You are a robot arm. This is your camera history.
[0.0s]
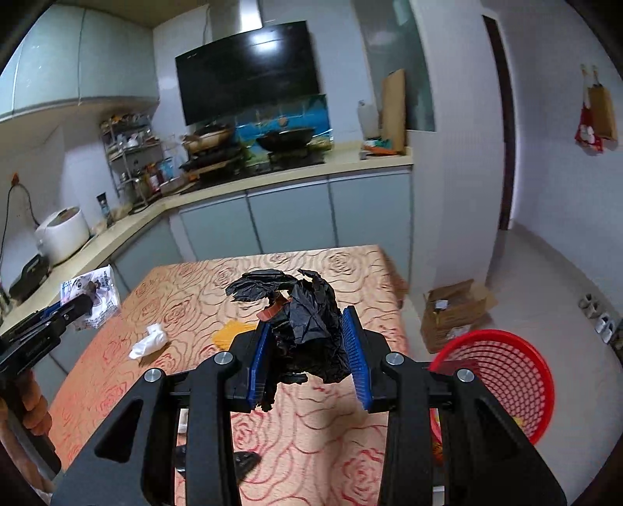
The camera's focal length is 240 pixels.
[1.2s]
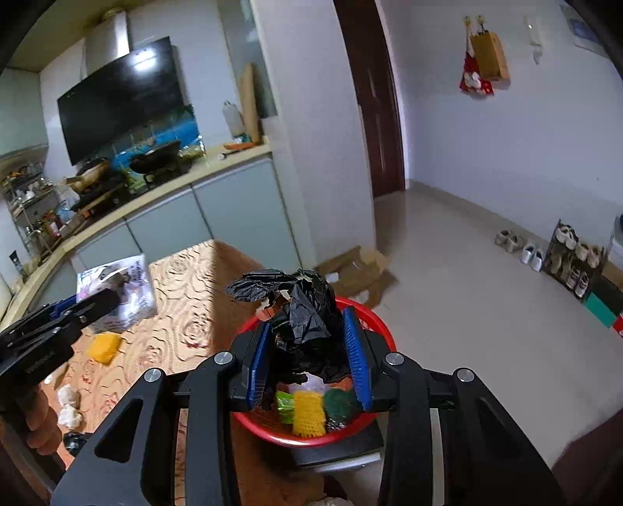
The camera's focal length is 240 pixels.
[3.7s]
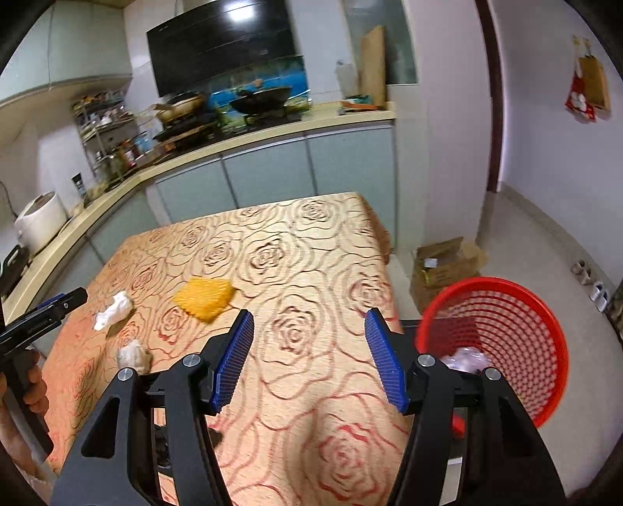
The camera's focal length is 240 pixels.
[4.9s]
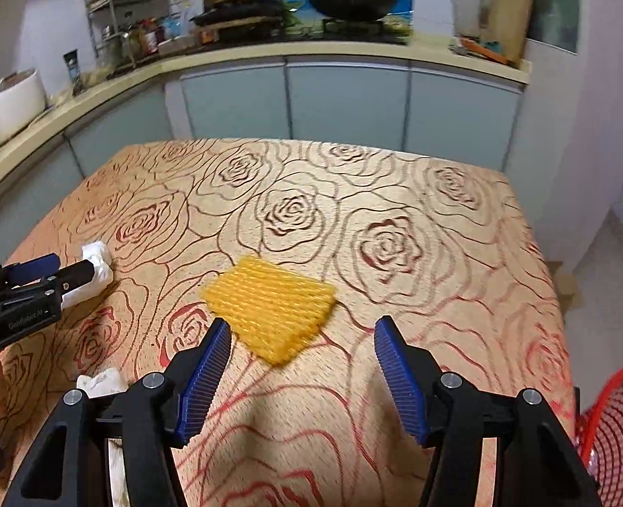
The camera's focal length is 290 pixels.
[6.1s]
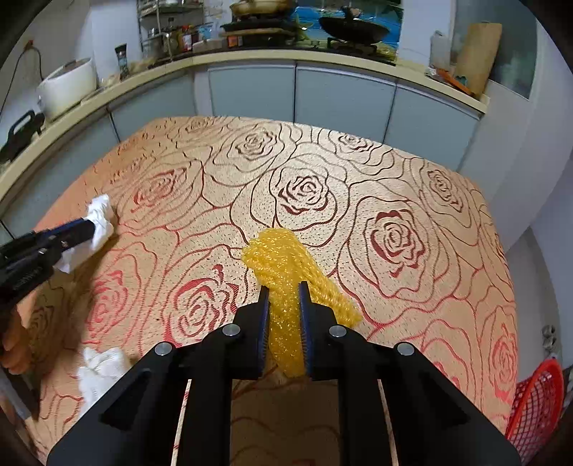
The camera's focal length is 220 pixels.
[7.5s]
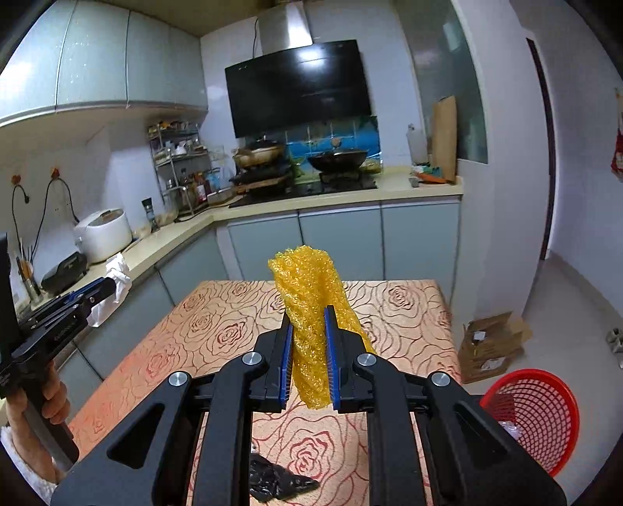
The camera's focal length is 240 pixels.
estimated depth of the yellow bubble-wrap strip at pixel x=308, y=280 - 128 mm.
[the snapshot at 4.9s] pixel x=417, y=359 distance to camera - 90 mm.
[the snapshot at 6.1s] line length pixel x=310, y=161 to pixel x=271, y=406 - 243 mm.
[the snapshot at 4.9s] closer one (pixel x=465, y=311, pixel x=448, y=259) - Pixel x=465, y=311.
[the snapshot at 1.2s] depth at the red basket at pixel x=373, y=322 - 276 mm.
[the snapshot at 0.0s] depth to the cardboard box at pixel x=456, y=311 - 854 mm.
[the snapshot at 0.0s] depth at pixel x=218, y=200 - 1015 mm.
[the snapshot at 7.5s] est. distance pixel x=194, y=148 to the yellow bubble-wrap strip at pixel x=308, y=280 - 1556 mm.
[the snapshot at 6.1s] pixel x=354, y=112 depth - 694 mm.
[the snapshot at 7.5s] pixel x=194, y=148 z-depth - 1303 mm.
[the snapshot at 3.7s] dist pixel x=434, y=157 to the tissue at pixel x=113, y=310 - 947 mm.
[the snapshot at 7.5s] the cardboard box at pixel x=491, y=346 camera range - 737 mm.
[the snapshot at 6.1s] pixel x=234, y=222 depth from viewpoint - 186 mm.
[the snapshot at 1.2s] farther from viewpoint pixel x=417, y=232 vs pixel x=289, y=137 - Pixel x=417, y=232.
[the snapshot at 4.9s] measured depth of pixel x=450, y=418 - 62 mm.
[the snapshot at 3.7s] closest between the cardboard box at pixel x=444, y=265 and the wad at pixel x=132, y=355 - The wad.
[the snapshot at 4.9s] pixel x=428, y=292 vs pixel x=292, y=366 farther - Pixel x=428, y=292.
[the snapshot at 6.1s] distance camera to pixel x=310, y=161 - 250 mm.
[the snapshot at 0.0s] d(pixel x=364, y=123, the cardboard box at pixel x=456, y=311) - 1169 mm.
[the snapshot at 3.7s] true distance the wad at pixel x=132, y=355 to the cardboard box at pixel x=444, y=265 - 1011 mm.
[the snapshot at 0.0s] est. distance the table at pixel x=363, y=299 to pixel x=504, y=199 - 2141 mm.
